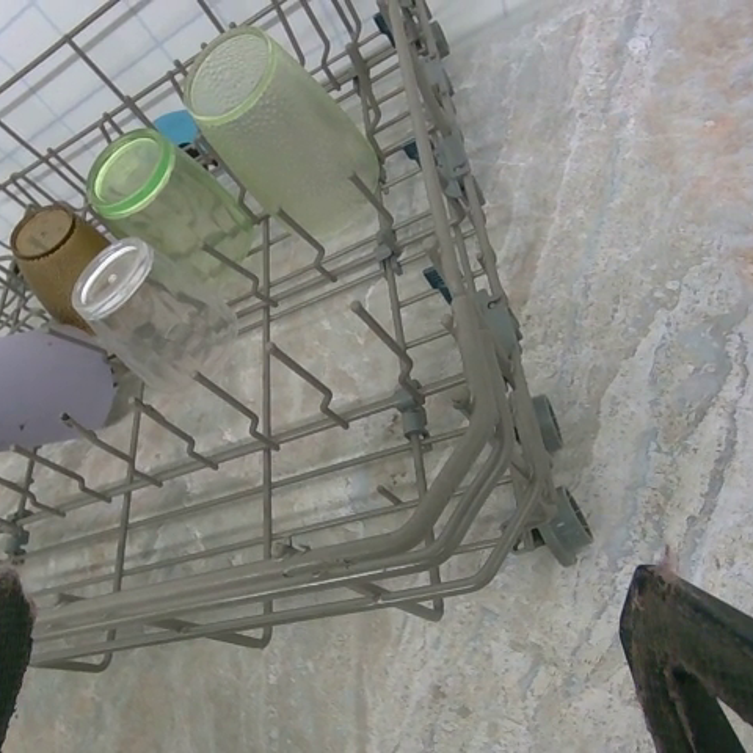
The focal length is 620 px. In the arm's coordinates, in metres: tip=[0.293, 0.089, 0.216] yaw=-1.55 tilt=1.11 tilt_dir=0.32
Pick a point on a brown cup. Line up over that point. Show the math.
Brown cup: at (52, 242)
Spot straight below the gripper: (587, 703)
Error right in the picture ≈ -0.258 m
Error up in the picture ≈ 0.278 m
Picture right, in the arm's axes = (cos(yaw), sin(yaw)) = (cos(-1.55), sin(-1.55)) = (0.021, -1.000)
Picture up, in the arm's axes = (-sin(yaw), cos(yaw)) = (1.000, 0.021)
Move = error right × picture right + error up × picture up = -0.258 × (0.021, -1.000) + 0.278 × (1.000, 0.021) = (0.273, 0.264) m
Target = tip + move = (0.293, 0.089) + (0.273, 0.264) = (0.566, 0.353) m
Distance to move = √(0.273² + 0.264²) = 0.380 m
Lined up to begin with (within 0.02 m)? 0.380 ≥ 0.02, so no
